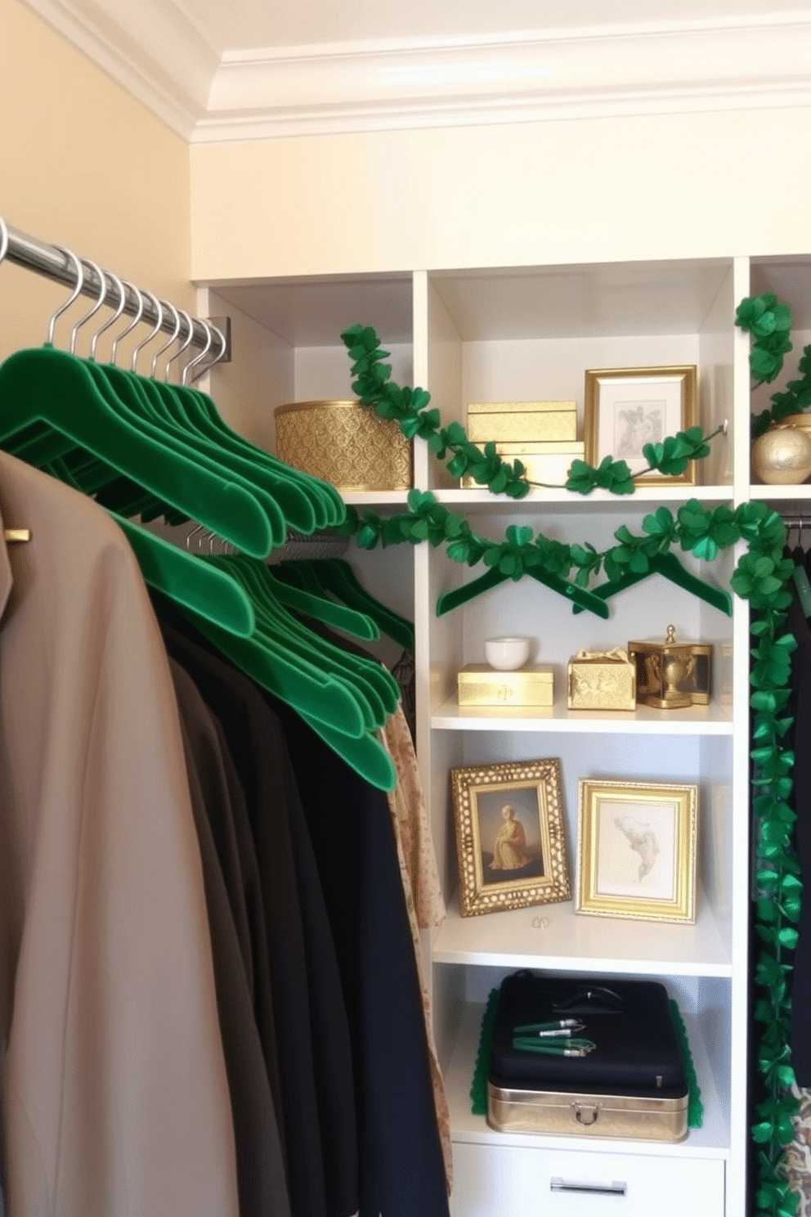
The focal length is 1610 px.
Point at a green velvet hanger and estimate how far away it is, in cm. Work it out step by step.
Pixel: (180, 573)
Opposite edges: (44, 466), (253, 630)
Span in the image = √((253 - 44)² + (630 - 466)²) = 266 px
True span ≈ 30.7 cm
Depth = focal length × true span / span in the image = 1610 × 30.7 / 266 = 185.8 cm
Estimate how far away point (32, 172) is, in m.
2.241
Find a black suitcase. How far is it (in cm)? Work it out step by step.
Pixel: (597, 1076)
Opposite edges: (493, 1039), (685, 1081)
Span in the image = √((685 - 493)² + (1081 - 1039)²) = 197 px
True span ≈ 33.9 cm
Depth = focal length × true span / span in the image = 1610 × 33.9 / 197 = 277.1 cm
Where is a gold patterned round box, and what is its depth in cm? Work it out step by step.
Pixel: (344, 446)
Opposite edges: (276, 421), (411, 469)
Span in the image = √((411 - 276)² + (469 - 421)²) = 143 px
True span ≈ 24.6 cm
Depth = focal length × true span / span in the image = 1610 × 24.6 / 143 = 277.0 cm
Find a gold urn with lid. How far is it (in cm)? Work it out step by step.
Pixel: (671, 672)
Opposite edges: (630, 657), (709, 682)
Span in the image = √((709 - 630)² + (682 - 657)²) = 83 px
True span ≈ 15.0 cm
Depth = focal length × true span / span in the image = 1610 × 15.0 / 83 = 291.0 cm
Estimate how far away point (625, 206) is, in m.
2.655
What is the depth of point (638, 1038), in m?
2.852
